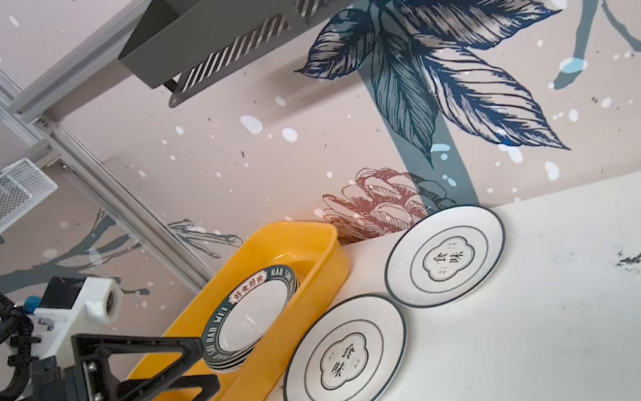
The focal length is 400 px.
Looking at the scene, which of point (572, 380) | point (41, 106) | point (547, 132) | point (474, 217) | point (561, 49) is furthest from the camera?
point (41, 106)

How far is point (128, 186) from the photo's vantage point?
2.855ft

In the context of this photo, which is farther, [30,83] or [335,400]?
[30,83]

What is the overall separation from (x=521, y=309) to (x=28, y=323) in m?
0.445

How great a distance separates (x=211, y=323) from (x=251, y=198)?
213 millimetres

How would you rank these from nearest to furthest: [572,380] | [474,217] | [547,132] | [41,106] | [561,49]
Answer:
[572,380] < [561,49] < [547,132] < [474,217] < [41,106]

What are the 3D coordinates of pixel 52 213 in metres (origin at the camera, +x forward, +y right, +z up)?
(0.806, -0.439, -0.028)

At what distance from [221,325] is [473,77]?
53.0cm

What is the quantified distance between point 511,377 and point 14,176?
28.95 inches

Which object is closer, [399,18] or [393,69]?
[399,18]

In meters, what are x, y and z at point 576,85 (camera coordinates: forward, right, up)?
(0.447, 0.310, 0.132)

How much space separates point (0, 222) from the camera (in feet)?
2.198

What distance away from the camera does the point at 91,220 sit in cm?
84.4

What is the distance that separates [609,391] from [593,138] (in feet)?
1.017

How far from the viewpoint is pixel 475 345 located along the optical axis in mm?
411

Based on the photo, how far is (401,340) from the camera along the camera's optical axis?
1.552ft

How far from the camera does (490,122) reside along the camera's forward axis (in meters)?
0.518

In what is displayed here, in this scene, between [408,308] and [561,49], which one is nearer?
[561,49]

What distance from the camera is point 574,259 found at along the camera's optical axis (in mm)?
411

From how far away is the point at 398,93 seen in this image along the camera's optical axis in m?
0.552

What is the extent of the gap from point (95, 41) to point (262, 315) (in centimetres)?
41.4

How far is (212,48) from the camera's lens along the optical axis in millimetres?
417

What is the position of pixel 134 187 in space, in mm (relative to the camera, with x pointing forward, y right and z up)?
(864, -335, 15)
